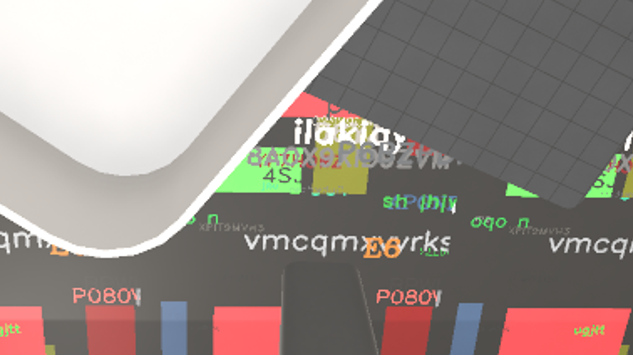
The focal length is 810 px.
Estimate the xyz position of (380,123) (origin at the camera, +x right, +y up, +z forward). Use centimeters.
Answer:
(3.5, 3.0, 44.7)

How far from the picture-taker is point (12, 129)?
0.41 meters

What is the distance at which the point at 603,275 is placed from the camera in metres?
0.51

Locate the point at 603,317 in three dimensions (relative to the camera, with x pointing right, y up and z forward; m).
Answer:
(0.183, -0.089, 0.526)

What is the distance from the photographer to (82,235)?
1.256ft

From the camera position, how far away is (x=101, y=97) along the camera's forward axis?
421 mm

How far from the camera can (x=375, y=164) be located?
46.0cm

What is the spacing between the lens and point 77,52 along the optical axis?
40.9cm

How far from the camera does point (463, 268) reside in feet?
1.64

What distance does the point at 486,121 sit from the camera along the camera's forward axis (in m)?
0.45

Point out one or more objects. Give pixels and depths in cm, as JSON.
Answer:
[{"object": "bin", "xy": [82, 10], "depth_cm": 39.9}]
